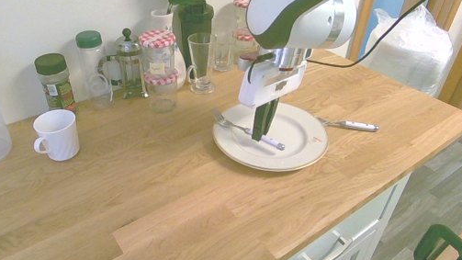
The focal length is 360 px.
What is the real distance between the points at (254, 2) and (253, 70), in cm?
13.3
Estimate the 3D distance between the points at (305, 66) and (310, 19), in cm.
24.3
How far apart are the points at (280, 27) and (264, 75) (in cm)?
14.6
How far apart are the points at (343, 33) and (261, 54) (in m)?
0.162
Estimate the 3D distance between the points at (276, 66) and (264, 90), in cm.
5.0
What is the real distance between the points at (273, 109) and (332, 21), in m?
0.249
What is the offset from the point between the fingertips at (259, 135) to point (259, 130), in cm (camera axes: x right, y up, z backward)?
-0.3, 1.2, 1.8
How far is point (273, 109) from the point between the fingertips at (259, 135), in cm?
6.6
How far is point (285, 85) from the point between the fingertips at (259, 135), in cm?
12.1
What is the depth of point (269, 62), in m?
0.670
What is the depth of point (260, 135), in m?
0.770
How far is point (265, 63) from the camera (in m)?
0.664
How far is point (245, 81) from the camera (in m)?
0.653
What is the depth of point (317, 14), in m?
0.528
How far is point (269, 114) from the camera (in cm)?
75.5
